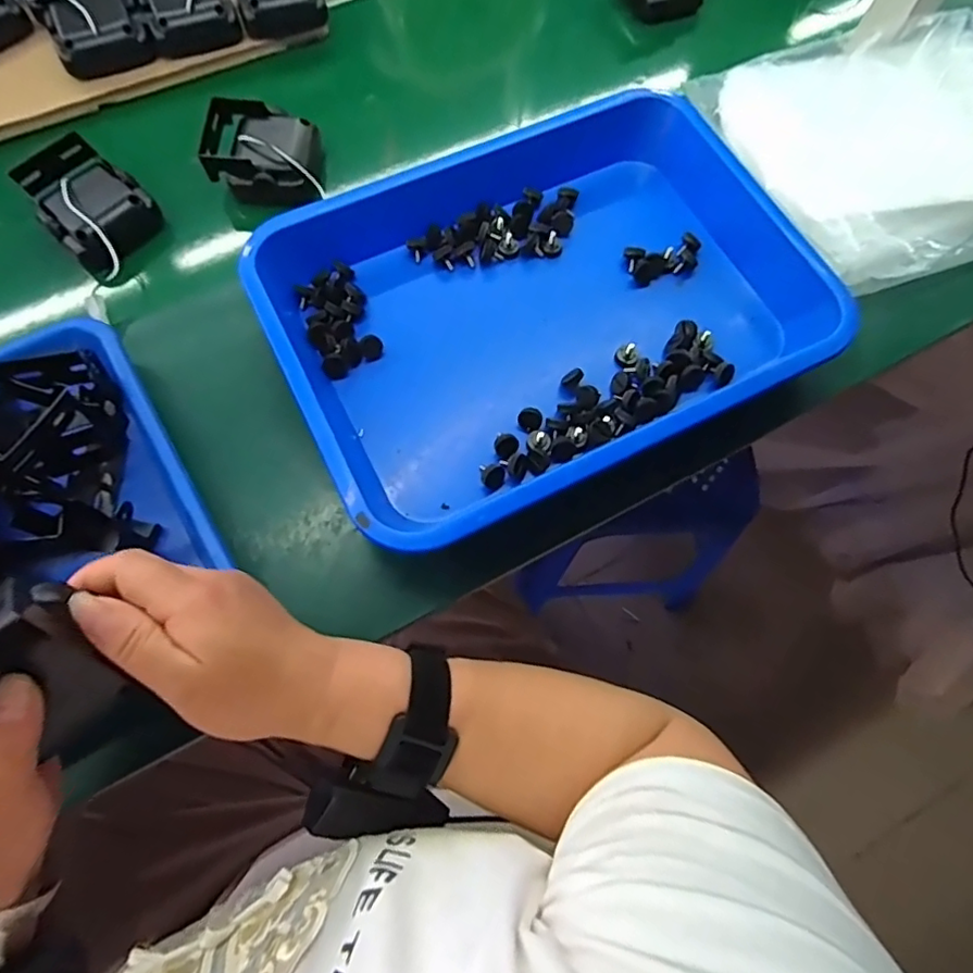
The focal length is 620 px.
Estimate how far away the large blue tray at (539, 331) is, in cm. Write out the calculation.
Endpoints: (297, 408), (765, 190)
True span: about 36.3 cm
Span in pixels = sqrt((765 - 297)^2 + (408 - 190)^2) = 516 px
Depth = focal length * true span / span in pixels = 620 * 36.3 / 516 = 43.6 cm
